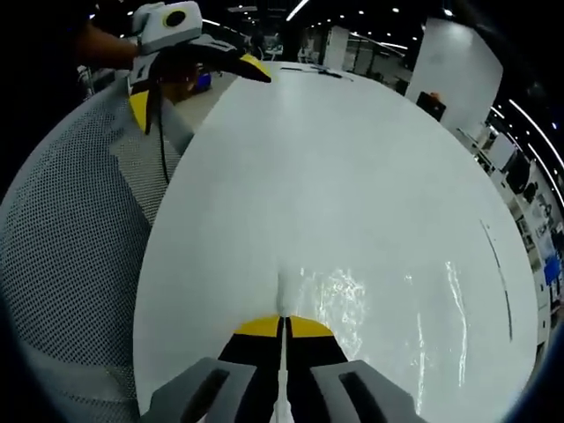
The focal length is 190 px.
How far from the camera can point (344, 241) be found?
176 mm

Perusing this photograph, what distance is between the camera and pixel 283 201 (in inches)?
7.76

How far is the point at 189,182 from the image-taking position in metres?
0.201

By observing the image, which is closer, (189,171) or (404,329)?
(404,329)

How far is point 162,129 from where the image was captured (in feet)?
0.773

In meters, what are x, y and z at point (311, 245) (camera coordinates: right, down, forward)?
(0.027, 0.020, 0.170)

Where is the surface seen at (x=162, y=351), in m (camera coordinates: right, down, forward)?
(-0.096, 0.103, 0.100)

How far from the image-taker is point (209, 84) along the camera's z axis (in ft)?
9.034

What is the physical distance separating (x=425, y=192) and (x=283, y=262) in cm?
26.9

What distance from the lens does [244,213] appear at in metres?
0.183

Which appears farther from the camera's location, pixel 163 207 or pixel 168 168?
pixel 168 168

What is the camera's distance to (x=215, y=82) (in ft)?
10.582

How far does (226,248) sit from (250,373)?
0.122m

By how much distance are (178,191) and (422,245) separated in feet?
0.991

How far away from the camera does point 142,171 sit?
0.658 ft

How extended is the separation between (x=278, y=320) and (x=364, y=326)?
3.31 inches

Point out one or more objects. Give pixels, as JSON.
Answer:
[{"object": "film", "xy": [396, 308]}, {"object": "mesh chair", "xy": [70, 264]}]

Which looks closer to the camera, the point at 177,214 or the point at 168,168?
the point at 177,214
